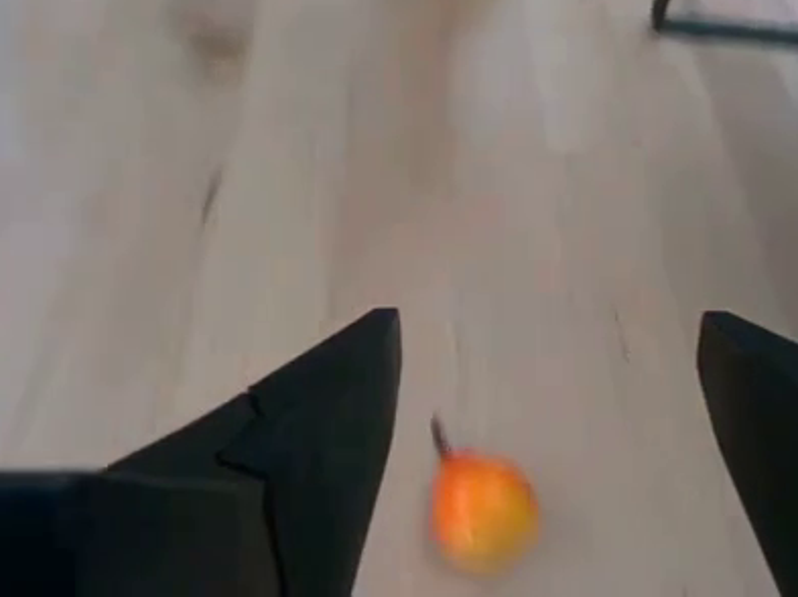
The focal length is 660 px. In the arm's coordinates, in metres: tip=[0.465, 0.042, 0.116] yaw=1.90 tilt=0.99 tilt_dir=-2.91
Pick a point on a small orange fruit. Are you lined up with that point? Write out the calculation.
Small orange fruit: at (482, 506)
Where the gripper would land, going straight down: (477, 496)
Gap right in the image ≈ 0.002 m
Gap up in the image ≈ -0.003 m
Image right, in the arm's axes = (cos(yaw), sin(yaw)) = (cos(1.90), sin(1.90)) = (-0.323, 0.946)
Image up, in the arm's axes = (-sin(yaw), cos(yaw)) = (-0.946, -0.323)
Move = gap right * image right + gap up * image up = 0.002 * (-0.323, 0.946) + (-0.003) * (-0.946, -0.323) = (0.002, 0.003) m
Target = tip + move = (0.465, 0.042) + (0.002, 0.003) = (0.467, 0.045) m
Distance to move = sqrt(0.002^2 + 0.003^2) = 0.004 m
Lined up (within 0.02 m)? 0.004 < 0.02, so yes
